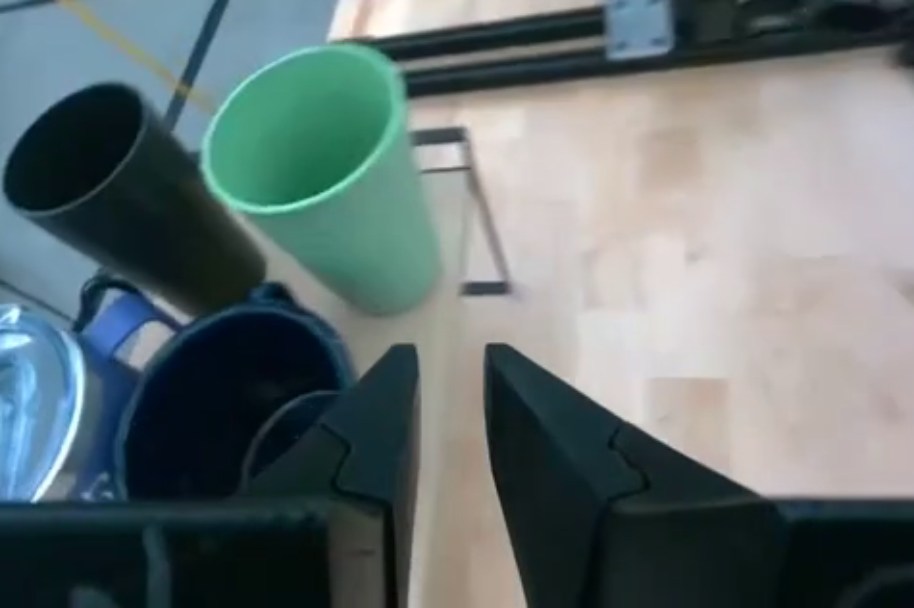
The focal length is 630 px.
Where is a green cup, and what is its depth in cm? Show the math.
Location: (306, 149)
Edges: (287, 57), (341, 297)
Apparent size = sqrt((341 - 287)**2 + (297 - 57)**2) = 246 px
Physical size ~ 11.4 cm
Depth = focal length * physical size / apparent size = 630 * 11.4 / 246 = 29.2 cm
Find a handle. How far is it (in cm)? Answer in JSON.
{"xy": [106, 328], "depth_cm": 27.1}
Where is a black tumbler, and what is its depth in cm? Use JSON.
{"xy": [114, 210], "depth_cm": 26.5}
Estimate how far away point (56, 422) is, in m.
0.235
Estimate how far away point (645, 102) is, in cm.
53.2
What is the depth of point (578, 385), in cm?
43.2
